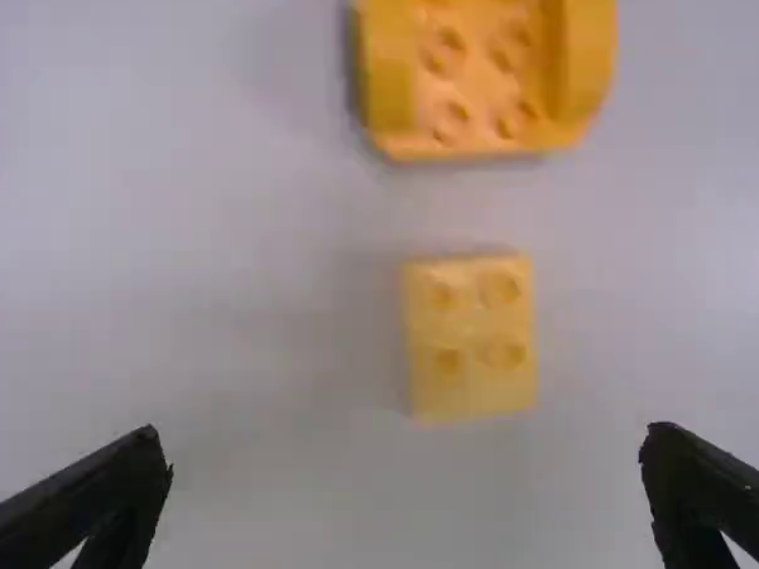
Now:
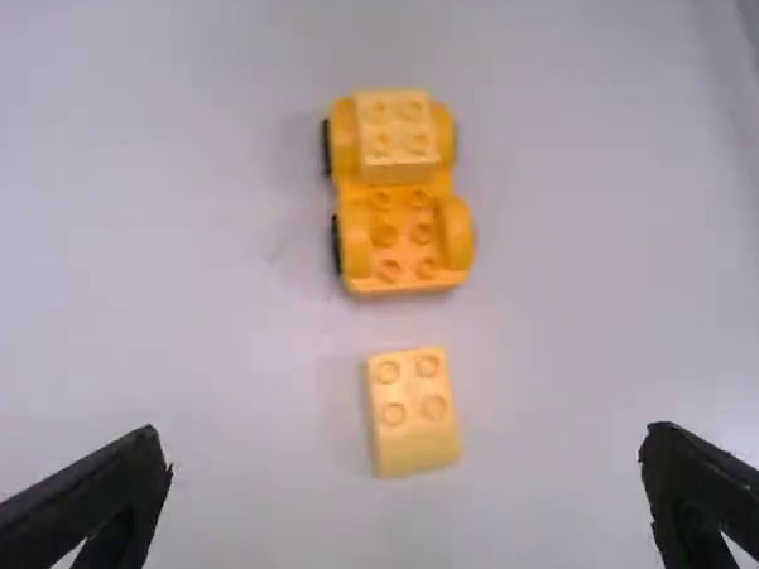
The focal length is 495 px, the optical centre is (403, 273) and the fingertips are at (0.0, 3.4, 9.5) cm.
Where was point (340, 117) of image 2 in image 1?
out of view
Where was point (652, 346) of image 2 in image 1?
out of view
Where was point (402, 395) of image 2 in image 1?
[457, 329]
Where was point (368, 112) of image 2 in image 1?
out of view
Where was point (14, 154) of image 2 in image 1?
out of view
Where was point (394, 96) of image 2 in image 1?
out of view
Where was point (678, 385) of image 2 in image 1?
out of view
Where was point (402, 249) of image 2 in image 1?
[473, 80]
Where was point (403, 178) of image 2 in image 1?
out of view
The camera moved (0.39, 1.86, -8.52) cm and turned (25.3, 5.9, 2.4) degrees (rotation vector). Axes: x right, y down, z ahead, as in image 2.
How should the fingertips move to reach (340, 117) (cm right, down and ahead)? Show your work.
Same point in image 1: out of view, so can't triangulate
Estimated depth ≈ 21.6 cm
Right of the camera = (x - centre x) × depth / focal length = (340 - 403) × 21.6 / 495 = -2.7 cm
Down from the camera = (y - centre y) × depth / focal length = (117 - 273) × 21.6 / 495 = -6.8 cm
From the fingertips = (right, down, depth) - fingertips = (-2.7, -6.8, 21.6) - (0.0, 3.4, 9.5) = (-2.7, -10.2, 12.1) cm
Between the fingers? no
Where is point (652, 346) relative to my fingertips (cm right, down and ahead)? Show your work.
Same point in image 1: out of view, so can't triangulate
Estimated depth ≈ 23.7 cm
Right of the camera = (x - centre x) × depth / focal length = (652 - 403) × 23.7 / 495 = 11.9 cm
Down from the camera = (y - centre y) × depth / focal length = (346 - 273) × 23.7 / 495 = 3.5 cm
From the fingertips = (right, down, depth) - fingertips = (11.9, 3.5, 23.7) - (0.0, 3.4, 9.5) = (11.9, 0.1, 14.2) cm
Between the fingers? no
